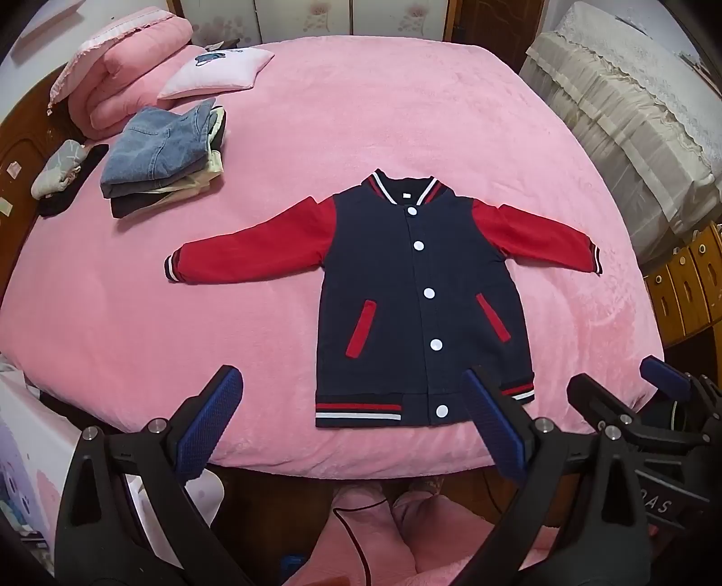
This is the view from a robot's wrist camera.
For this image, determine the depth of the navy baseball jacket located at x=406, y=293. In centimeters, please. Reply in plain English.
Seen from the camera, the navy baseball jacket located at x=406, y=293 lies at a depth of 48.4 cm.
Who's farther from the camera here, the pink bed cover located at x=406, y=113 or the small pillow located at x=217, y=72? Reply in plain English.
Of the pink bed cover located at x=406, y=113 and the small pillow located at x=217, y=72, the one sitting further away is the small pillow.
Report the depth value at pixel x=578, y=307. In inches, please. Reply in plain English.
Seen from the camera, pixel x=578, y=307 lies at a depth of 18.5 in.
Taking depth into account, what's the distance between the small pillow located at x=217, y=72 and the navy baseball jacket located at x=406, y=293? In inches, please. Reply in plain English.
The 3D distance between the small pillow located at x=217, y=72 and the navy baseball jacket located at x=406, y=293 comes to 51.7 in.
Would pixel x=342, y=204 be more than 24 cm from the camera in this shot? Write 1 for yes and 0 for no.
1
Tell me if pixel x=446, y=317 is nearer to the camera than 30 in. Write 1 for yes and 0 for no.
1
